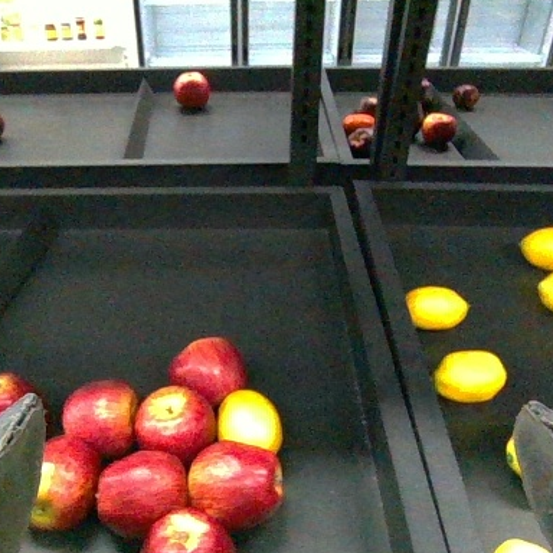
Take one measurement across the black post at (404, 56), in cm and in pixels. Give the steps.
Physical size: about 6.3 cm
Endpoints: (384, 54), (426, 60)
Size in the image = sqrt((426 - 384)^2 + (60 - 54)^2) = 42 px
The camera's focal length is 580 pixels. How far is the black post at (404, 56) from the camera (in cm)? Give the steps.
Distance from the camera = focal length * physical size / size in the image = 580 * 6.3 / 42 = 87.0 cm
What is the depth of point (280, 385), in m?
0.677
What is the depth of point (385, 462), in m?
0.543
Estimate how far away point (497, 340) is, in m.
0.735
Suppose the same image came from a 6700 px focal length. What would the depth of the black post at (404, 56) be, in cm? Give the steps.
Distance from the camera = focal length * physical size / size in the image = 6700 * 6.3 / 42 = 1005.0 cm
